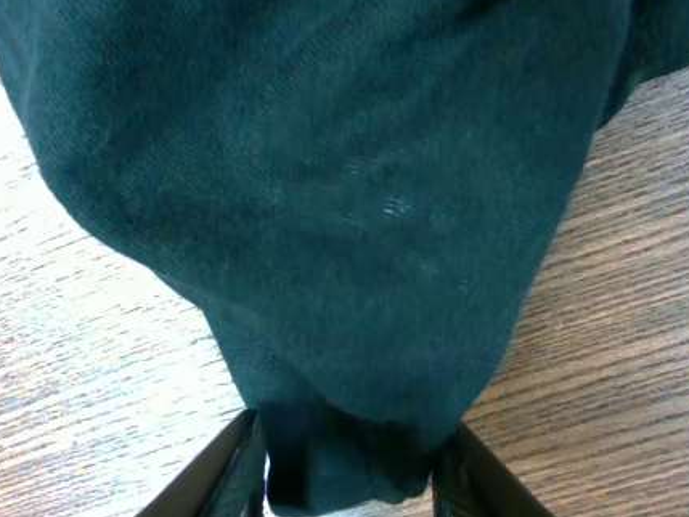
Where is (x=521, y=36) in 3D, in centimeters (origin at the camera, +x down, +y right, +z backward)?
(-3.1, 2.5, -7.2)

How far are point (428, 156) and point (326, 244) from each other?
0.020 metres

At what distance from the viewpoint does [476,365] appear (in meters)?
0.089

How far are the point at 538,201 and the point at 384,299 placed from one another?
0.028 m

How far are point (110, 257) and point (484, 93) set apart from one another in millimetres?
74

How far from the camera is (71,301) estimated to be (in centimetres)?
10.2

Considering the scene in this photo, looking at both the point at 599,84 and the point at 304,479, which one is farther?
the point at 304,479

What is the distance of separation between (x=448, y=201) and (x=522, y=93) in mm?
19

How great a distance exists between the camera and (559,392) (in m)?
0.096

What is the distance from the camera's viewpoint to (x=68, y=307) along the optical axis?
0.103 meters

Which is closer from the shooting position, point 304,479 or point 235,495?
point 235,495

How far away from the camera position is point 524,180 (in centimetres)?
7.8

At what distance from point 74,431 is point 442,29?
10.4 centimetres

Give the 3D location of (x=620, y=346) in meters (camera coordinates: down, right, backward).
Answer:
(0.016, 0.050, -0.093)

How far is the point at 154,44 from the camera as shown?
0.235 ft

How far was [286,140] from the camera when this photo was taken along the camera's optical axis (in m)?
0.077

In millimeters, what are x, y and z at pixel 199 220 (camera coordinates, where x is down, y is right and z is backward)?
(-6, -22, -79)

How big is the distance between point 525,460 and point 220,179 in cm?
7.6

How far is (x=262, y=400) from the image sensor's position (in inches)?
3.78

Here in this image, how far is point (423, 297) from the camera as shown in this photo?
0.083m

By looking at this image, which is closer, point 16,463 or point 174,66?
point 174,66
